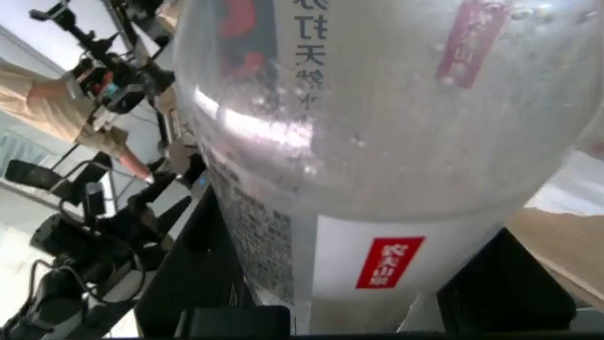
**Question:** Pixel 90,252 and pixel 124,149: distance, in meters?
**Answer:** approximately 1.919 m

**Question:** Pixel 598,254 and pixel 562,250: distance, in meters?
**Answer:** approximately 0.037 m

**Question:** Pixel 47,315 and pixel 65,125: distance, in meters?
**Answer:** approximately 1.803 m

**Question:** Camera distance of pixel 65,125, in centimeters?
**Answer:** approximately 187.5 cm

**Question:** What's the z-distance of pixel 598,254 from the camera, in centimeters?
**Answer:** approximately 43.9 cm

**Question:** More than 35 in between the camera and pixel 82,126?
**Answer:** yes

